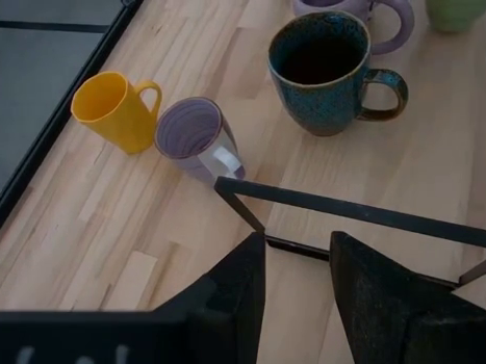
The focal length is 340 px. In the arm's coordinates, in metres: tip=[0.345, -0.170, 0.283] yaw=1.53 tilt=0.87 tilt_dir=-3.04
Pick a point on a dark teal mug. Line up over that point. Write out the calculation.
Dark teal mug: pixel (326, 62)
Where the gripper would land: (327, 339)
Gap right in the picture ≈ 0.024 m
Gap up in the picture ≈ 0.268 m
Picture right, in the arm's axes = (cos(yaw), sin(yaw)) = (cos(1.53), sin(1.53)) = (0.041, 0.999)
Picture up, in the arm's axes = (-sin(yaw), cos(yaw)) = (-0.999, 0.041)
Move = gap right × picture right + gap up × picture up = 0.024 × (0.041, 0.999) + 0.268 × (-0.999, 0.041) = (-0.267, 0.035) m
New position = tip + move = (0.345, -0.170) + (-0.267, 0.035) = (0.078, -0.135) m
Distance to move = √((-0.267)² + 0.035²) = 0.269 m
Lined up to begin with (within 0.02 m)? 0.269 ≥ 0.02, so no
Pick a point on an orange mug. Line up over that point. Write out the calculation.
Orange mug: pixel (119, 109)
Where the gripper would land: (327, 339)
Gap right in the picture ≈ -0.250 m
Gap up in the picture ≈ 0.276 m
Picture right, in the arm's axes = (cos(yaw), sin(yaw)) = (cos(1.53), sin(1.53)) = (0.041, 0.999)
Picture up, in the arm's axes = (-sin(yaw), cos(yaw)) = (-0.999, 0.041)
Move = gap right × picture right + gap up × picture up = -0.250 × (0.041, 0.999) + 0.276 × (-0.999, 0.041) = (-0.286, -0.238) m
New position = tip + move = (0.345, -0.170) + (-0.286, -0.238) = (0.059, -0.408) m
Distance to move = √((-0.286)² + (-0.238)²) = 0.372 m
Lined up to begin with (within 0.02 m)? 0.372 ≥ 0.02, so no
